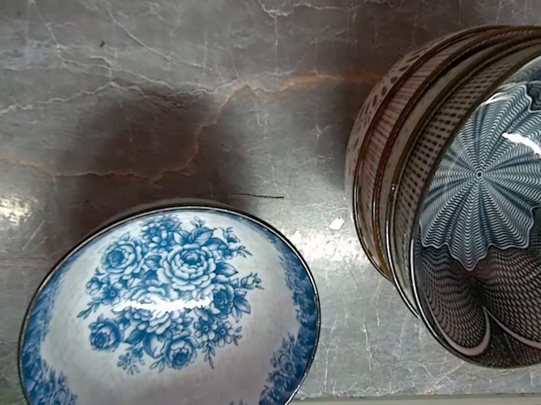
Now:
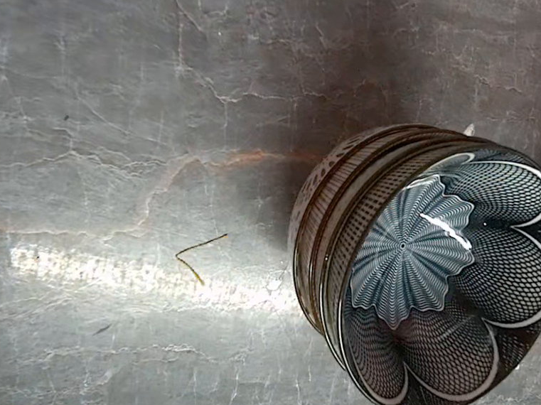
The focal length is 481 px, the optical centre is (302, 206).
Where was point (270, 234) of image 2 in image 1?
[330, 168]
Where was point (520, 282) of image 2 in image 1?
out of view
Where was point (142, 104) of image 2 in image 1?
[183, 24]
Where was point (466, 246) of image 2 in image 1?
out of view
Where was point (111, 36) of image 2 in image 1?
out of view
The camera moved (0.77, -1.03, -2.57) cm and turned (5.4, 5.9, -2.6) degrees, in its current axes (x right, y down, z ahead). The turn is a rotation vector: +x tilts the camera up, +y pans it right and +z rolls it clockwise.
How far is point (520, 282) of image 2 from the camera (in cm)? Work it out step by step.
Match in image 1: out of view, so can't triangulate
Depth ~ 22.8 cm
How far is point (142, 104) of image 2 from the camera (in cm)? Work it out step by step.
Match in image 1: (183, 24)
Lens distortion: small, but non-square pixels can throw off triangulation
Depth ~ 22.7 cm
